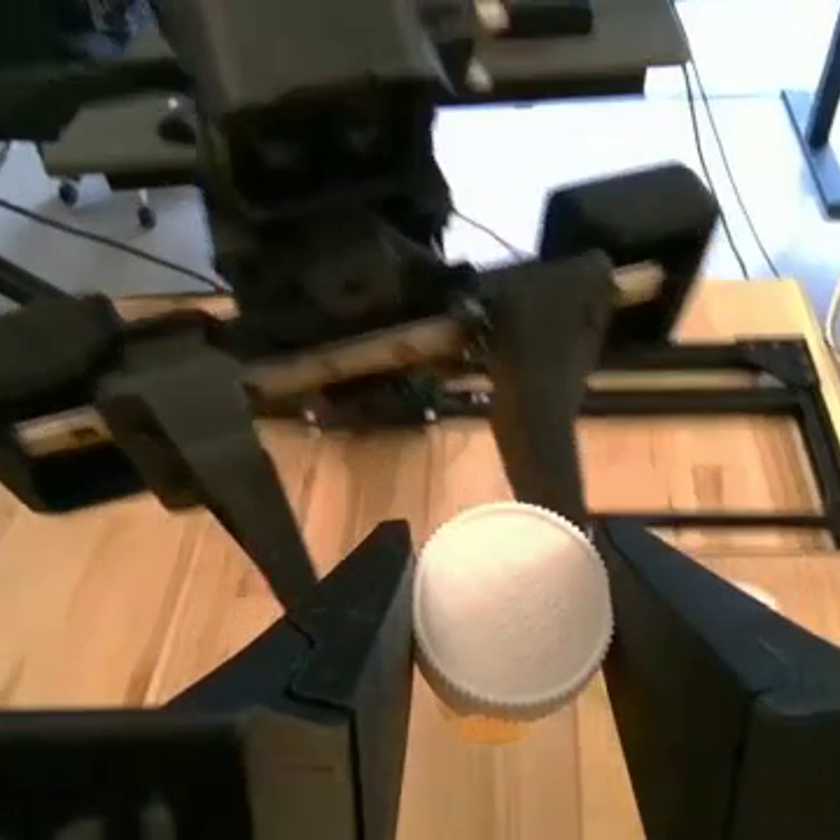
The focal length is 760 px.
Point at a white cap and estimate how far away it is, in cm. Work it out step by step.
Position in the image: (509, 579)
Endpoints: (512, 502), (512, 719)
Size in the image = 719 - 502 = 217 px
Physical size ≈ 2.7 cm
Distance from the camera = focal length * physical size / size in the image = 760 * 2.7 / 217 = 9.5 cm
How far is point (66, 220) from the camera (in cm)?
255.2
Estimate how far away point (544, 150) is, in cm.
266.6
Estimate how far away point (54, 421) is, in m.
0.171
